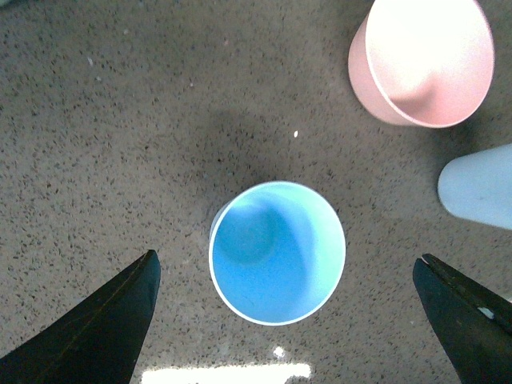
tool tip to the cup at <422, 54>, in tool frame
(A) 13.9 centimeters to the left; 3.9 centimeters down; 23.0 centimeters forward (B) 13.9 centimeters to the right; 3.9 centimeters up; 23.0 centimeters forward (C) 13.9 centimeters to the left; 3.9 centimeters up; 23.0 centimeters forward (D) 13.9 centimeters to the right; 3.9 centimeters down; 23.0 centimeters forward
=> (B)
